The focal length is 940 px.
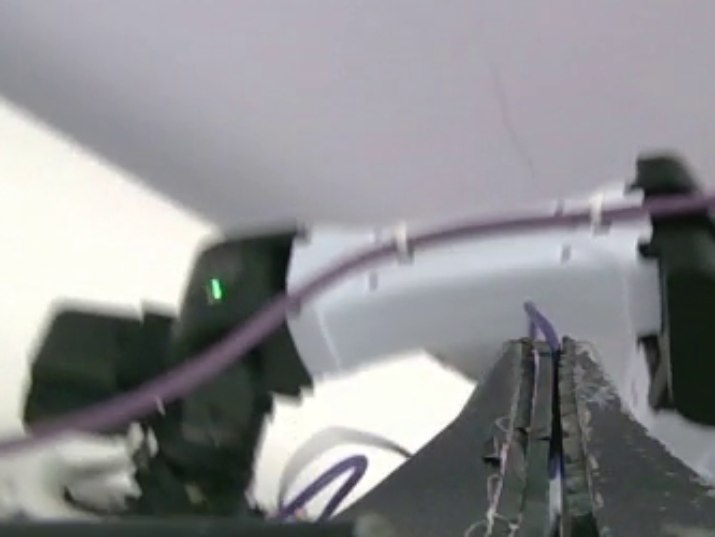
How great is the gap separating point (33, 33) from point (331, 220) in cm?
30.4

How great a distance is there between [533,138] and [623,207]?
44.5 cm

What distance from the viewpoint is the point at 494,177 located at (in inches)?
33.03

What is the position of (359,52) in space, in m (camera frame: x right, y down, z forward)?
(0.004, -0.189, 0.803)

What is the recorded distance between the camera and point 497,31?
0.759 meters

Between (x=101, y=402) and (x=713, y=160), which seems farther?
(x=713, y=160)

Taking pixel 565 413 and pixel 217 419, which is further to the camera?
pixel 217 419

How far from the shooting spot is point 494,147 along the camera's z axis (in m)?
0.821

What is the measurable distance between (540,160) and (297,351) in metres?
0.441

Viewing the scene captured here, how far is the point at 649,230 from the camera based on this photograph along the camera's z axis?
0.363 metres

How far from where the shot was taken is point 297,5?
794 millimetres

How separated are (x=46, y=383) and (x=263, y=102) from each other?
0.406m

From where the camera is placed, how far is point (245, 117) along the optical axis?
2.836ft

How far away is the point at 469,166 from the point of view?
2.755ft

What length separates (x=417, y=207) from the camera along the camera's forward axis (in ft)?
2.876

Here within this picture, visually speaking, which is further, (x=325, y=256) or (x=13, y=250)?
(x=13, y=250)

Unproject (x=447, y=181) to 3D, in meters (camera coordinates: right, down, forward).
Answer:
(0.085, -0.084, 0.854)

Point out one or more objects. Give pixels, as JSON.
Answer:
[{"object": "thin cable", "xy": [540, 329]}]
